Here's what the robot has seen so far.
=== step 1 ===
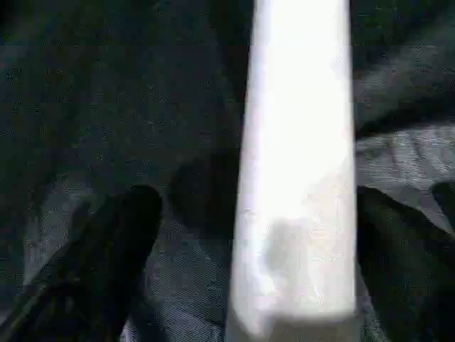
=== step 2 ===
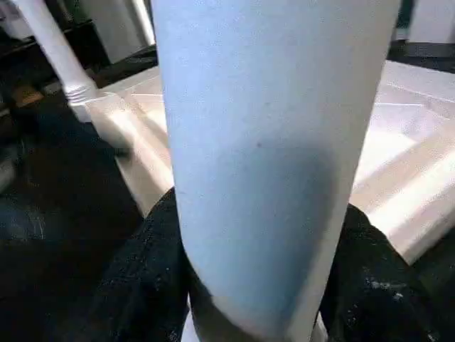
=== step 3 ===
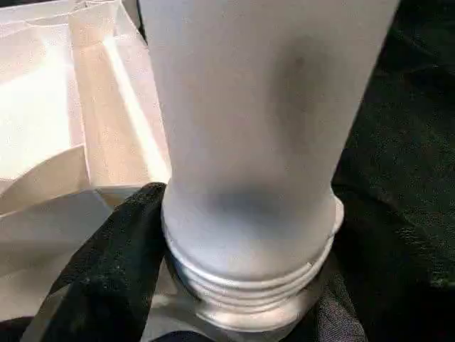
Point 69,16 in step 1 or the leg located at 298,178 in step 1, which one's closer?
The leg located at 298,178 in step 1.
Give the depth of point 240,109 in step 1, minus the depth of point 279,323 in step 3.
51 mm.
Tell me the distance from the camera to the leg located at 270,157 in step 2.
About 56 mm.
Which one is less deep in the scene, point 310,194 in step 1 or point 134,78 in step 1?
Point 310,194 in step 1.
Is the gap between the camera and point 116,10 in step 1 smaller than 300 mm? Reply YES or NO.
YES.
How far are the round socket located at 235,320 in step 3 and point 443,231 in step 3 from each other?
About 133 mm.
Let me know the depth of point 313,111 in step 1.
About 87 mm.
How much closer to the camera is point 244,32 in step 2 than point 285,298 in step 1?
25 mm.
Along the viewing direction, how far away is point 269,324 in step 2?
About 76 mm.
